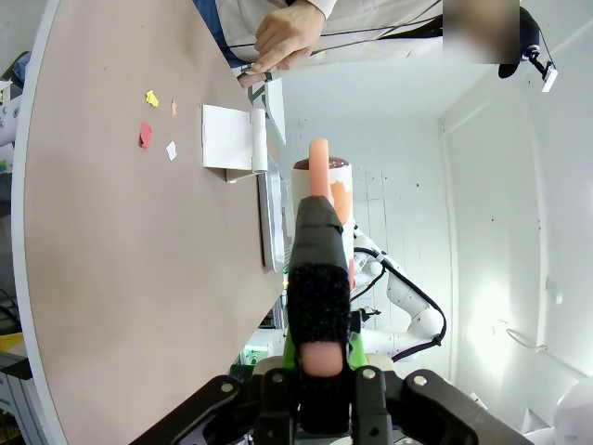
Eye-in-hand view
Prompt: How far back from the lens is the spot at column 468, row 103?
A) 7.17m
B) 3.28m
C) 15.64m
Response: B)

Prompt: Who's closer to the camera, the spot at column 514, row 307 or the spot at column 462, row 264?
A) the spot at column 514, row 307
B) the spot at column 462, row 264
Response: A)

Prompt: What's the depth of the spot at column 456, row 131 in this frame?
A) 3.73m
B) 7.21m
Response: A)

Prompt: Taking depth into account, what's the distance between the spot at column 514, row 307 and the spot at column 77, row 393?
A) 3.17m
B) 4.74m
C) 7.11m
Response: A)

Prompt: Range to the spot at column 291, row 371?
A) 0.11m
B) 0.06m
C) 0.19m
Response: A)

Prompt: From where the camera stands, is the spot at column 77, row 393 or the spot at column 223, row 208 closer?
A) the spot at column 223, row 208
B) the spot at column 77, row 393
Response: B)

